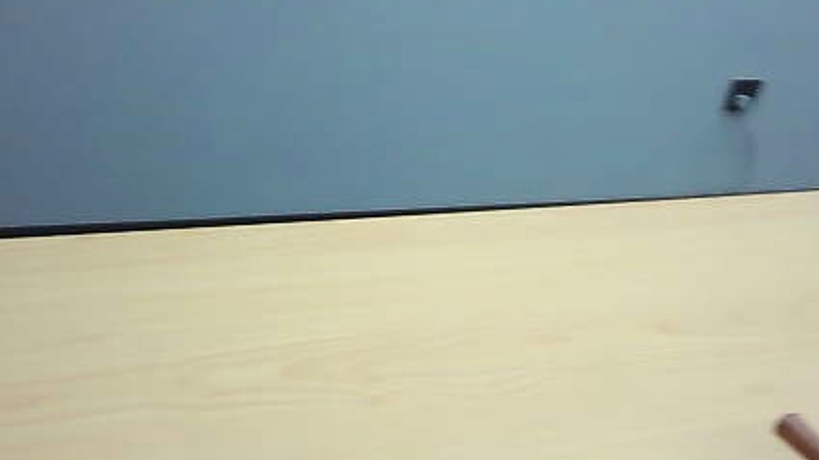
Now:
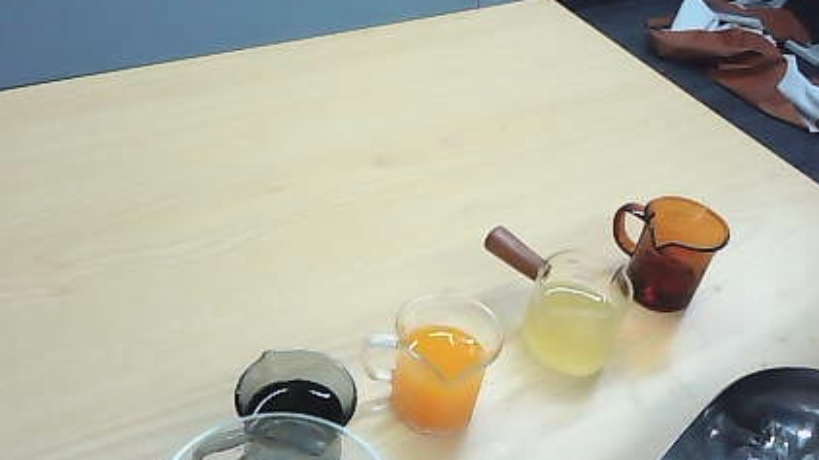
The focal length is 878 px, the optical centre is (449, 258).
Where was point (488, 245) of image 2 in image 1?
[778, 430]
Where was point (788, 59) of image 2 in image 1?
out of view
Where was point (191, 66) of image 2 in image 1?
[496, 218]
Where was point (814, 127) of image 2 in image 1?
out of view
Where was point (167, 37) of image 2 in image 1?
[448, 186]
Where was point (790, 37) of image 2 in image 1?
out of view
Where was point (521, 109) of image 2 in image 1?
[811, 298]
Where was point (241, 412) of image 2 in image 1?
out of view
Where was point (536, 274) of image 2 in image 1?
out of view
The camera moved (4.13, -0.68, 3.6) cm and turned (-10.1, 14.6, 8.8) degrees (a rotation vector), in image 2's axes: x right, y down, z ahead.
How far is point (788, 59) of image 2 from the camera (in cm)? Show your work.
In image 1: out of view, so can't triangulate
Depth ~ 265.4 cm
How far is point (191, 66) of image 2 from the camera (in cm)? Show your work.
In image 1: (496, 218)
Lens distortion: small
With the camera's turn undone = (496, 218) rotated by (10.1, -14.6, -8.8) degrees = (249, 68)
Parallax in x = 249 - 191 = 58 px
Pixels from centre = 249 - 449 = -200 px
Depth = (focal length * move right - pixels from centre * move ahead) / parallax = (878 * 4.13 - (-200) * 3.6) / 58 = (3626.14 - (-720)) / 58 = 4346.14 / 58 = 74.9 cm
